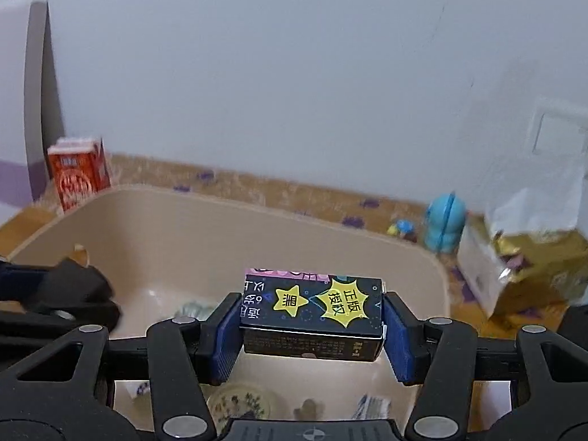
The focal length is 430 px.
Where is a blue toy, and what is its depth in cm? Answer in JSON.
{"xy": [445, 217], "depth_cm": 45.7}
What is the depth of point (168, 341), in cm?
8.6
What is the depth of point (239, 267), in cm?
35.2
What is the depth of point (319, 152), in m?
0.586
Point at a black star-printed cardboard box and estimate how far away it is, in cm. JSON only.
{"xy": [293, 314], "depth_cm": 12.5}
